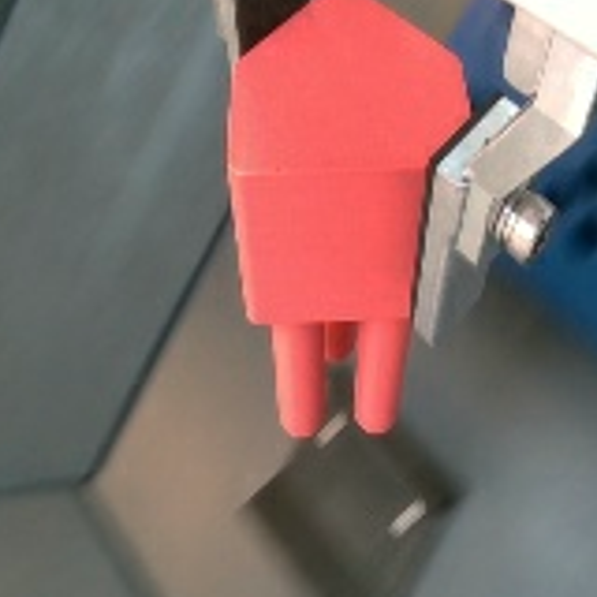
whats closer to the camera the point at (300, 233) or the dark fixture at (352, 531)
the point at (300, 233)
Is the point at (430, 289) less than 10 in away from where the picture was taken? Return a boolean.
true
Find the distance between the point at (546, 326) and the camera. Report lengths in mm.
387 mm
